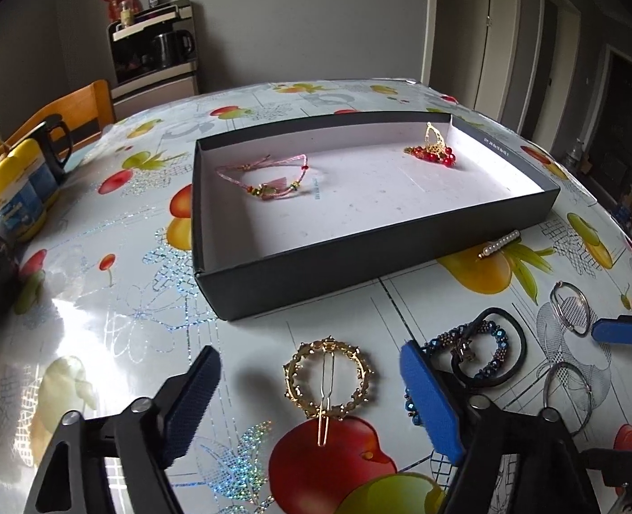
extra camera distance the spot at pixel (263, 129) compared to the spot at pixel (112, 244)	5 centimeters
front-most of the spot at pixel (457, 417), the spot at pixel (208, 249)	The spot at pixel (457, 417)
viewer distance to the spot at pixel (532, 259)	17 centimeters
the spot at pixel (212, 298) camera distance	12 centimeters
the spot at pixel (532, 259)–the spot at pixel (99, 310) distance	32 centimeters
